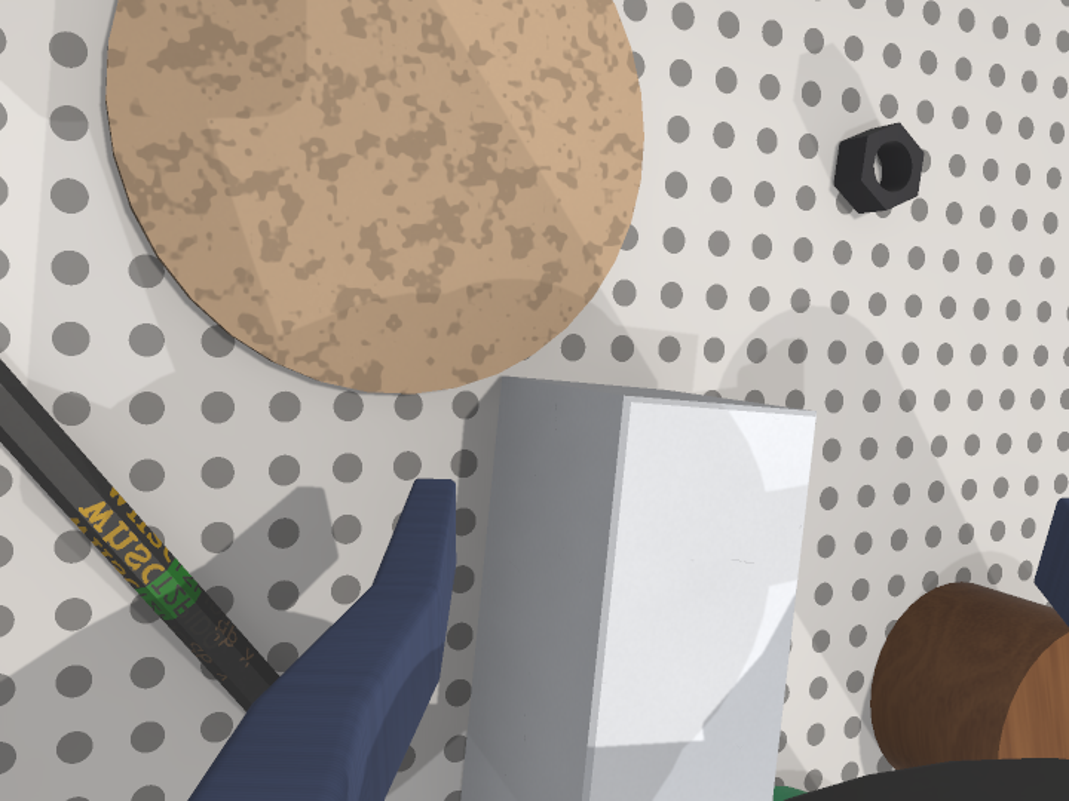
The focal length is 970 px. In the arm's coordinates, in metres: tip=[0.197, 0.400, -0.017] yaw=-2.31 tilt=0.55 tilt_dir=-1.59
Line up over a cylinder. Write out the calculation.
Cylinder: pixel (973, 680)
Spot straight below the gripper: (697, 515)
Error right in the picture ≈ 0.086 m
Error up in the picture ≈ -0.044 m
Picture right, in the arm's axes = (cos(yaw), sin(yaw)) = (cos(-2.31), sin(-2.31)) = (-0.674, -0.739)
Picture up, in the arm's axes = (-sin(yaw), cos(yaw)) = (0.739, -0.674)
Move = error right · picture right + error up · picture up = 0.086 · (-0.674, -0.739) + (-0.044) · (0.739, -0.674) = (-0.090, -0.034) m
New position = tip + move = (0.197, 0.400) + (-0.090, -0.034) = (0.107, 0.366) m
Length of the move = √((-0.090)² + (-0.034)²) = 0.096 m
Lined up to begin with (within 0.02 m)? 0.096 ≥ 0.02, so no
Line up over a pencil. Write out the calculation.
Pencil: pixel (128, 543)
Spot straight below the gripper: (697, 515)
Error right in the picture ≈ -0.076 m
Error up in the picture ≈ -0.007 m
Picture right, in the arm's axes = (cos(yaw), sin(yaw)) = (cos(-2.31), sin(-2.31)) = (-0.674, -0.739)
Picture up, in the arm's axes = (-sin(yaw), cos(yaw)) = (0.739, -0.674)
Move = error right · picture right + error up · picture up = -0.076 · (-0.674, -0.739) + (-0.007) · (0.739, -0.674) = (0.046, 0.061) m
New position = tip + move = (0.197, 0.400) + (0.046, 0.061) = (0.243, 0.461) m
Length of the move = √(0.046² + 0.061²) = 0.076 m
Lined up to begin with (within 0.02 m)? 0.076 ≥ 0.02, so no
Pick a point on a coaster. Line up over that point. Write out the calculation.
Coaster: pixel (380, 174)
Spot straight below the gripper: (697, 515)
Error right in the picture ≈ -0.037 m
Error up in the picture ≈ 0.052 m
Picture right, in the arm's axes = (cos(yaw), sin(yaw)) = (cos(-2.31), sin(-2.31)) = (-0.674, -0.739)
Picture up, in the arm's axes = (-sin(yaw), cos(yaw)) = (0.739, -0.674)
Move = error right · picture right + error up · picture up = -0.037 · (-0.674, -0.739) + 0.052 · (0.739, -0.674) = (0.063, -0.008) m
New position = tip + move = (0.197, 0.400) + (0.063, -0.008) = (0.260, 0.392) m
Length of the move = √(0.063² + (-0.008)²) = 0.064 m
Lined up to begin with (within 0.02 m)? 0.064 ≥ 0.02, so no
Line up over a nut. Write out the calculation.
Nut: pixel (893, 162)
Spot straight below the gripper: (697, 515)
Error right in the picture ≈ 0.077 m
Error up in the picture ≈ 0.064 m
Picture right, in the arm's axes = (cos(yaw), sin(yaw)) = (cos(-2.31), sin(-2.31)) = (-0.674, -0.739)
Picture up, in the arm's axes = (-sin(yaw), cos(yaw)) = (0.739, -0.674)
Move = error right · picture right + error up · picture up = 0.077 · (-0.674, -0.739) + 0.064 · (0.739, -0.674) = (-0.005, -0.100) m
New position = tip + move = (0.197, 0.400) + (-0.005, -0.100) = (0.192, 0.300) m
Length of the move = √((-0.005)² + (-0.100)²) = 0.100 m
Lined up to begin with (within 0.02 m)? 0.100 ≥ 0.02, so no
